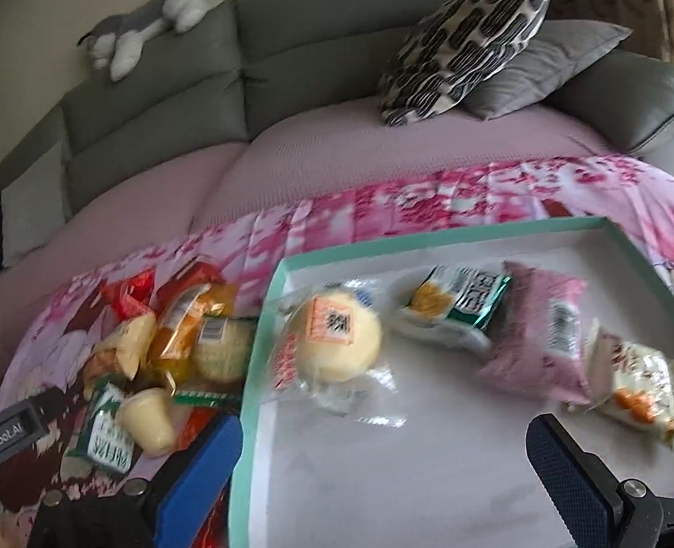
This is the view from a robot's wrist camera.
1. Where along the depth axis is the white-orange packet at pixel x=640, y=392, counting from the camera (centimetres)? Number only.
12.1
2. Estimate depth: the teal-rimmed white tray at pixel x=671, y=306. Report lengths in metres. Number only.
0.150
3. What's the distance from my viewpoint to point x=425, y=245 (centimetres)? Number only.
26.2
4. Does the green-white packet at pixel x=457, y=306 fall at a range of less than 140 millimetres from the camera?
no
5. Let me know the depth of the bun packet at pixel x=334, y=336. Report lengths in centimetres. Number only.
18.1
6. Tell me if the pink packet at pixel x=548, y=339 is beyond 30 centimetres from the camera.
no
